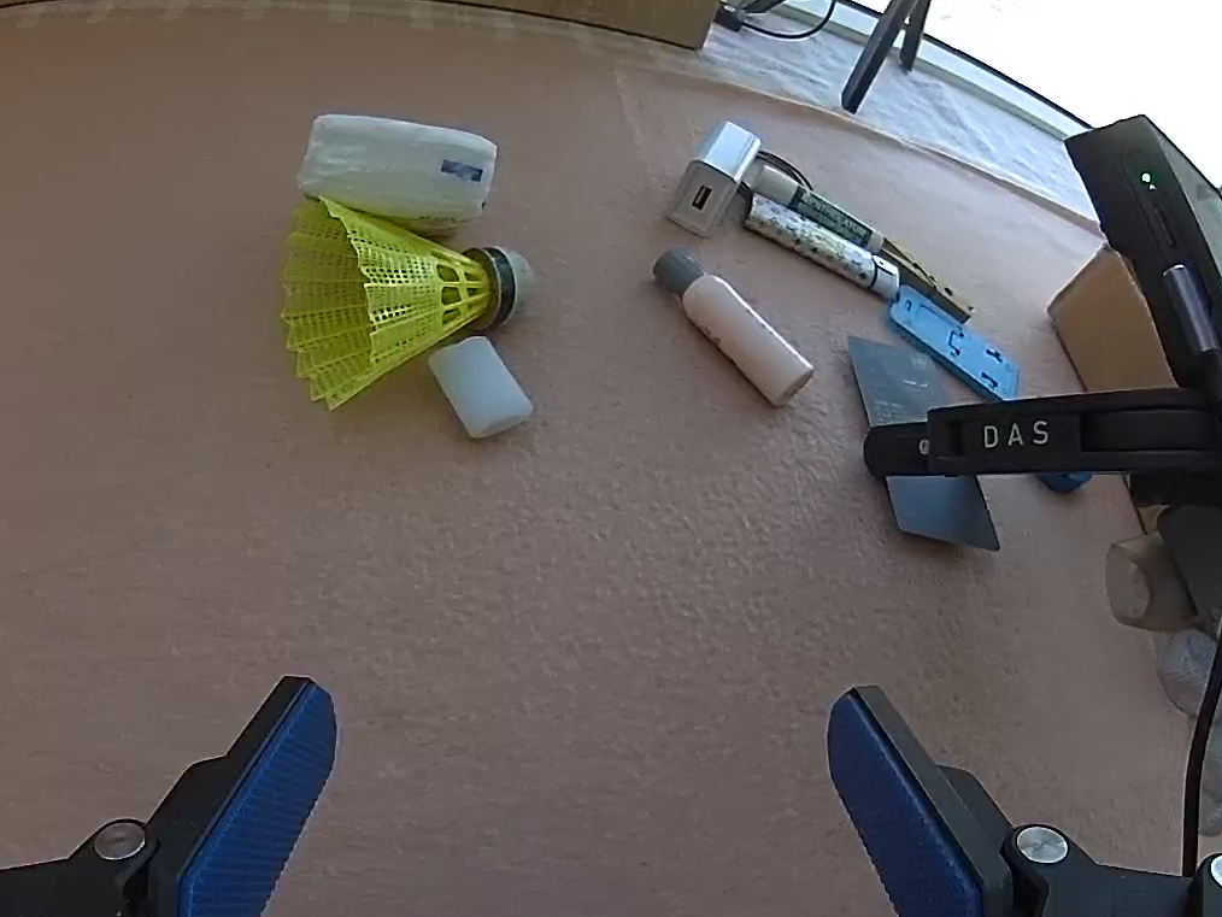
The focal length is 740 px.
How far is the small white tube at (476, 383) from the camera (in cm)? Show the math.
Real span ≈ 3.2 cm
Edges: (450, 345), (507, 430)
Span in the image = √((507 − 450)² + (430 − 345)²) = 102 px
Distance = focal length × real span ÷ span in the image = 740 × 3.2 ÷ 102 = 23.2 cm
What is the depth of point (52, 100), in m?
0.251
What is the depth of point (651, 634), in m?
0.210
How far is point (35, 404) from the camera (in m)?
0.185
